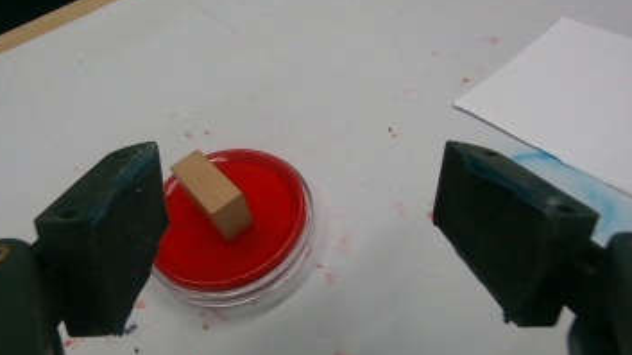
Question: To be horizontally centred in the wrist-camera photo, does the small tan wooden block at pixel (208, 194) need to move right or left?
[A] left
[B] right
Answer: B

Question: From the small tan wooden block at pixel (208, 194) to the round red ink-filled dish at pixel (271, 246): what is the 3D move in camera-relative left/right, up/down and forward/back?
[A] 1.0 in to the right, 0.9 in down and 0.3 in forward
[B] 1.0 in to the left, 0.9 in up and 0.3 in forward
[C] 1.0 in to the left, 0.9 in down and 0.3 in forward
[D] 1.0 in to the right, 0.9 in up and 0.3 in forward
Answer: A

